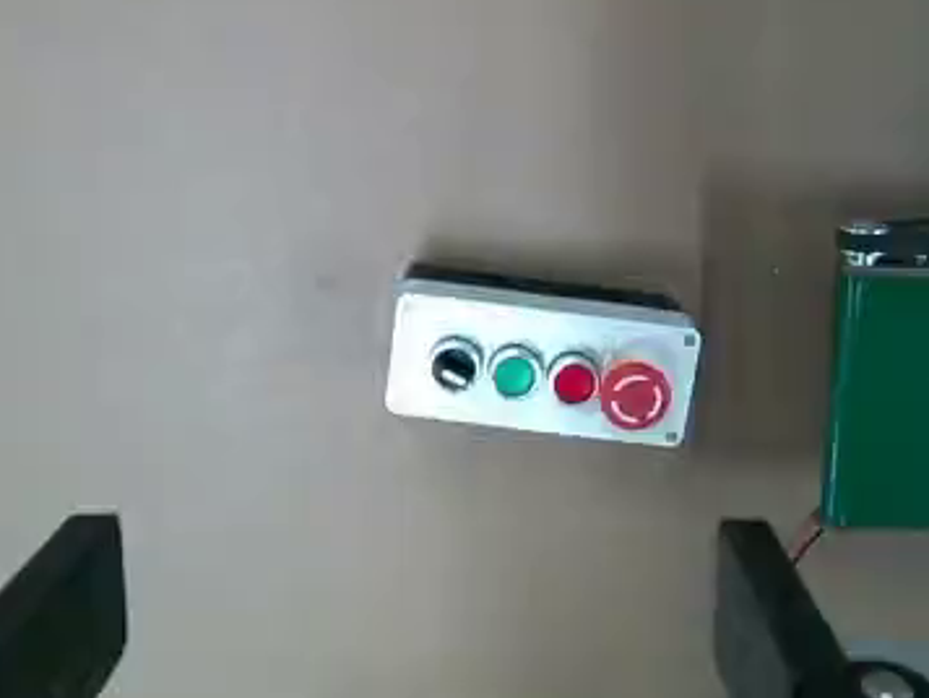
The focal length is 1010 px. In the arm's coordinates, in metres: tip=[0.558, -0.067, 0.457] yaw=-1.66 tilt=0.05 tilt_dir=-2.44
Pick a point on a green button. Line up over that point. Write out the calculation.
Green button: pixel (513, 376)
Where the gripper would land: (452, 168)
Offset right in the image: about 0.034 m
Offset up in the image: about -0.105 m
Image right, in the arm's axes = (cos(yaw), sin(yaw)) = (cos(-1.66), sin(-1.66)) = (-0.089, -0.996)
Image up, in the arm's axes = (-sin(yaw), cos(yaw)) = (0.996, -0.089)
Move = offset right * image right + offset up * image up = 0.034 * (-0.089, -0.996) + (-0.105) * (0.996, -0.089) = (-0.108, -0.025) m
New position = tip + move = (0.558, -0.067) + (-0.108, -0.025) = (0.450, -0.092) m
Length of the move = sqrt((-0.108)^2 + (-0.025)^2) = 0.111 m
Lined up before the move (within 0.02 m)? 0.111 >= 0.02, so no
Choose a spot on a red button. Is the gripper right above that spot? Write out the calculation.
Red button: pixel (636, 386)
Where the gripper would land: (452, 168)
Offset right in the image: about 0.099 m
Offset up in the image: about -0.110 m
Image right, in the arm's axes = (cos(yaw), sin(yaw)) = (cos(-1.66), sin(-1.66)) = (-0.089, -0.996)
Image up, in the arm's axes = (-sin(yaw), cos(yaw)) = (0.996, -0.089)
Move = offset right * image right + offset up * image up = 0.099 * (-0.089, -0.996) + (-0.110) * (0.996, -0.089) = (-0.118, -0.089) m
New position = tip + move = (0.558, -0.067) + (-0.118, -0.089) = (0.440, -0.156) m
Length of the move = sqrt((-0.118)^2 + (-0.089)^2) = 0.148 m
Lined up (within 0.02 m)? 0.148 >= 0.02, so no
